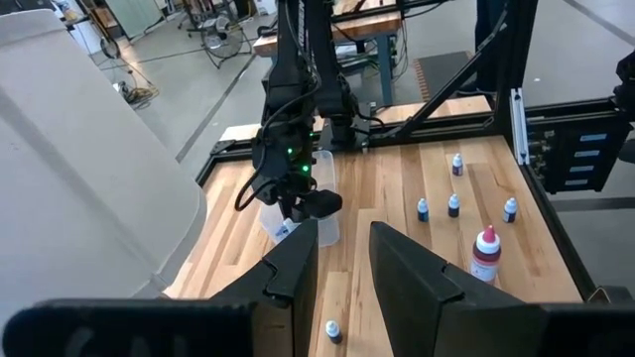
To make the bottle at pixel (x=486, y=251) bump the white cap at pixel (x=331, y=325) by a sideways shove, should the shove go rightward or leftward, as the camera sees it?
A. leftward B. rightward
A

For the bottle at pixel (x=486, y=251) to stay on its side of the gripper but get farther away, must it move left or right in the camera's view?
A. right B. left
A

